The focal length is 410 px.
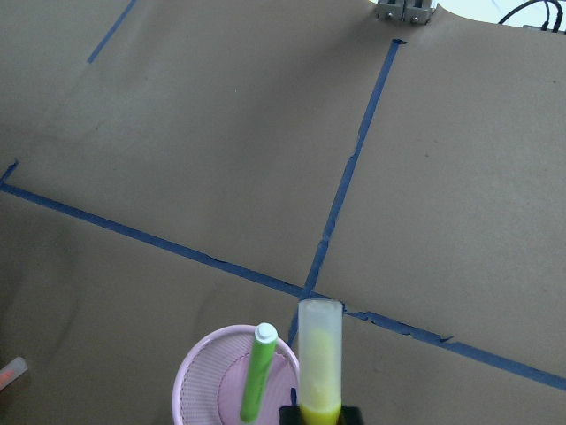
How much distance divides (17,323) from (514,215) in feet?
1.68

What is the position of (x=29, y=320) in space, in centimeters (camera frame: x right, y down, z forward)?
(-26.0, 11.2, 41.6)

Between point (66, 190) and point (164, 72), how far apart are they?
0.652 feet

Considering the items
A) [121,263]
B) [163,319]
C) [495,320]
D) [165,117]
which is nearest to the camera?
[495,320]

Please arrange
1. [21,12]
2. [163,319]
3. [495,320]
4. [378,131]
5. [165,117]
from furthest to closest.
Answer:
1. [21,12]
2. [165,117]
3. [378,131]
4. [163,319]
5. [495,320]

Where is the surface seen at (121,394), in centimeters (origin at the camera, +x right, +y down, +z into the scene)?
(-14.9, 16.8, 37.4)

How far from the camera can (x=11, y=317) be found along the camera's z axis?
0.42m

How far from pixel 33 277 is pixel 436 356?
16.28 inches

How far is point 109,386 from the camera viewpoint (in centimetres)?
37.9

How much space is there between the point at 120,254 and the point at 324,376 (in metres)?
0.35

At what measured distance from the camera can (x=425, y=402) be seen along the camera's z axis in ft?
1.12

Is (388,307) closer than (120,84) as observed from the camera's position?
Yes

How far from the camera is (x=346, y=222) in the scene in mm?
420

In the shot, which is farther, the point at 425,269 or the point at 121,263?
the point at 121,263

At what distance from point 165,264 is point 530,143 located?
404 mm

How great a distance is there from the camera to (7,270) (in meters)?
0.45

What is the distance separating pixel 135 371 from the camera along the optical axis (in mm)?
382

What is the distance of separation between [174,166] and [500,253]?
35.6cm

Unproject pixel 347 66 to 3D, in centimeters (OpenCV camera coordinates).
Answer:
(7.9, -18.0, 51.0)

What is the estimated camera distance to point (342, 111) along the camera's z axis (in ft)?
1.58

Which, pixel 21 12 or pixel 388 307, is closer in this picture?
pixel 388 307

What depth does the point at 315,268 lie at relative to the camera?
1.323 feet

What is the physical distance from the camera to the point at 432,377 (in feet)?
1.15
